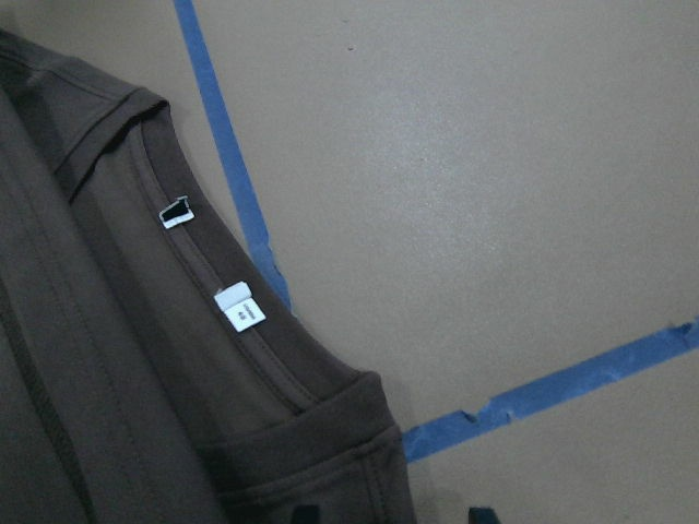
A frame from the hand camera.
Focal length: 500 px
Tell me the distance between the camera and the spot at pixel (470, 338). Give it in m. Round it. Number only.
0.19
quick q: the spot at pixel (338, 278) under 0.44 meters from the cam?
yes
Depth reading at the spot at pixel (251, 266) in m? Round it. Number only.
0.21
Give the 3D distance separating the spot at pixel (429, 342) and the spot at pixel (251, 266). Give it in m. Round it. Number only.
0.08
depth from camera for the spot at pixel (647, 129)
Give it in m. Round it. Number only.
0.22
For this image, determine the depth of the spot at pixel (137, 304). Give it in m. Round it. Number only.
0.21
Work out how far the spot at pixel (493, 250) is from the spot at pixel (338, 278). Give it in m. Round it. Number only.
0.06
